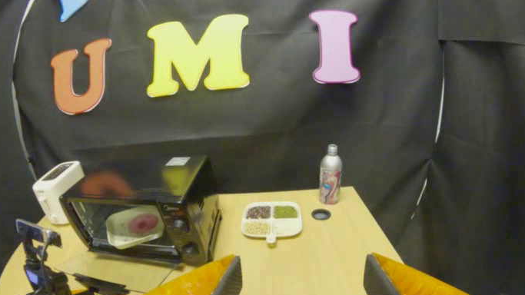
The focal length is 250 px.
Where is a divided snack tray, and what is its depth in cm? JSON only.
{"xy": [264, 225], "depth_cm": 60.5}
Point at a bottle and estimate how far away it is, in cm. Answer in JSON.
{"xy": [332, 165], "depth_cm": 67.3}
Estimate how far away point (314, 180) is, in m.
0.890
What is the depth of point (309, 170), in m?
0.873
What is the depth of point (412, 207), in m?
1.013
